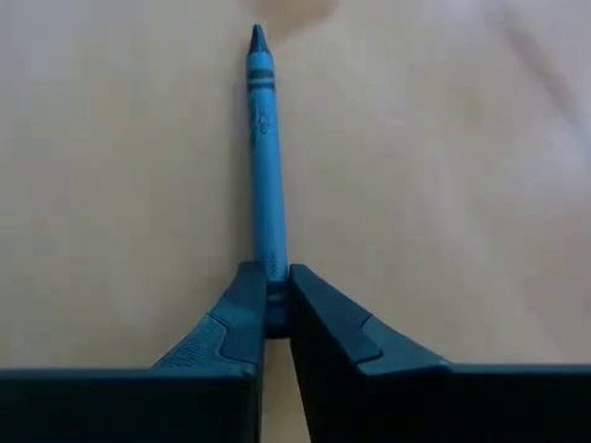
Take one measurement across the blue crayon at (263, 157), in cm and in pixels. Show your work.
Real size: about 6.7 cm
Edges: (256, 25), (272, 290)
Apparent size = sqrt((272 - 256)^2 + (290 - 25)^2) = 265 px
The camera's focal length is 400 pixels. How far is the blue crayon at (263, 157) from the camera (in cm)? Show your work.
Distance from the camera = focal length * real size / apparent size = 400 * 6.7 / 265 = 10.1 cm
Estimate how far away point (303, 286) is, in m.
0.09
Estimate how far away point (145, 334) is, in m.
0.10
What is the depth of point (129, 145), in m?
0.10
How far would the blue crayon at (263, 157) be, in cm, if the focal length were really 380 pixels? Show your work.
Distance from the camera = focal length * real size / apparent size = 380 * 6.7 / 265 = 9.6 cm
